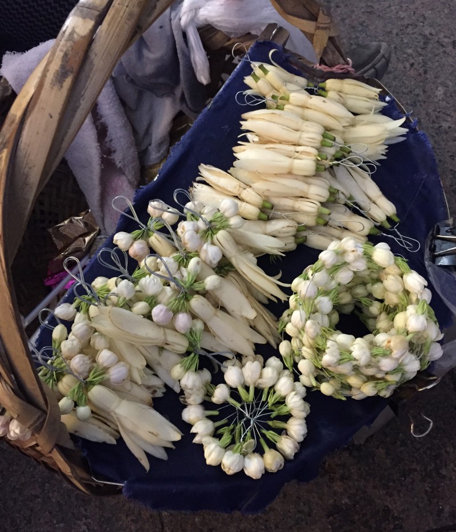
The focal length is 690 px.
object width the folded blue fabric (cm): 25.9
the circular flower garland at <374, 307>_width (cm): 10.5
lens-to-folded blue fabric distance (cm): 49.3
